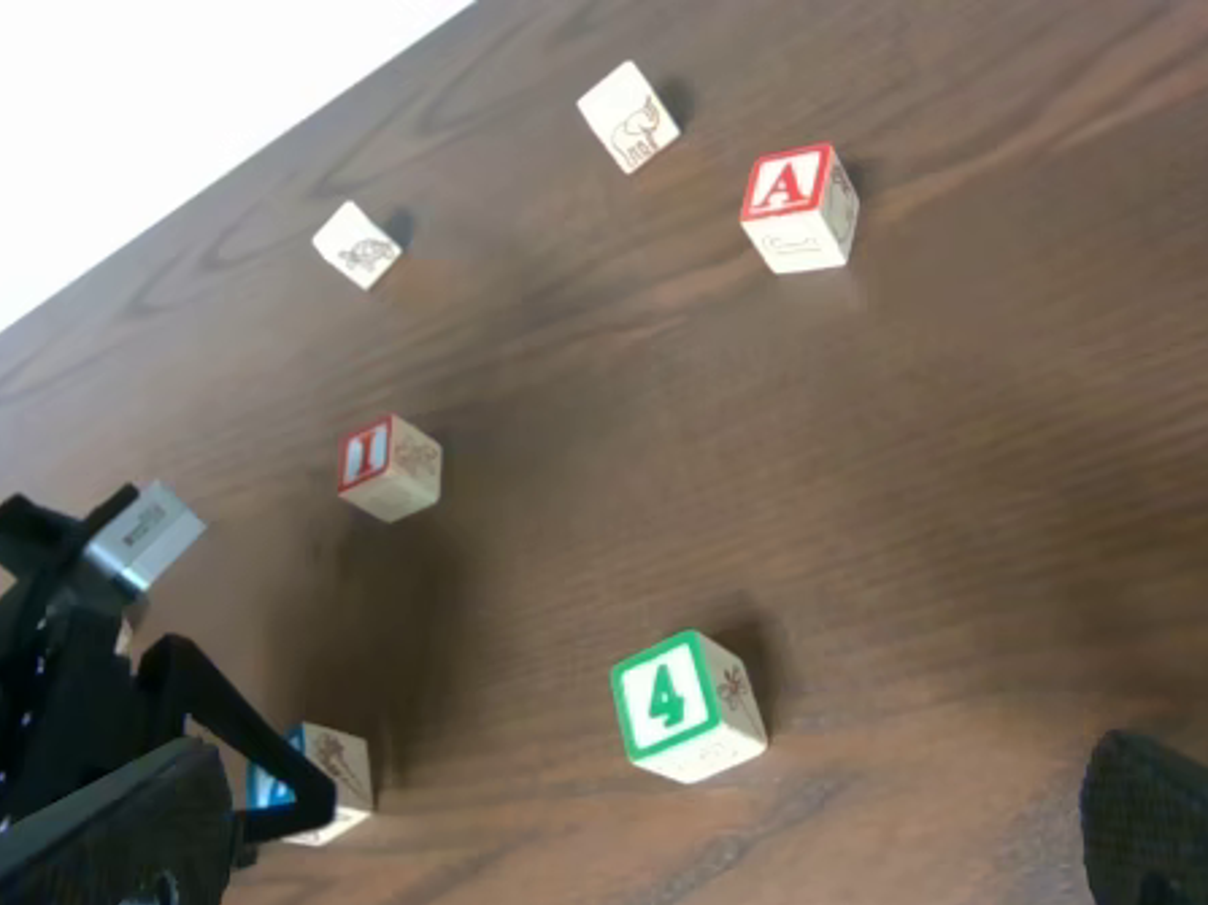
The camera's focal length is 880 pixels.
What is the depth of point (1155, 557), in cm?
21.8
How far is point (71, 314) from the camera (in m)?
0.704
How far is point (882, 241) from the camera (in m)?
0.307
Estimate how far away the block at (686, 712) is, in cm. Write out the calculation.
Real span ~ 4.0 cm
Edges: (663, 642), (707, 775)
Apparent span = sqrt((707 - 663)**2 + (775 - 642)**2) = 140 px
Distance from the camera = focal length * real span / apparent span = 880 * 4.0 / 140 = 25.1 cm
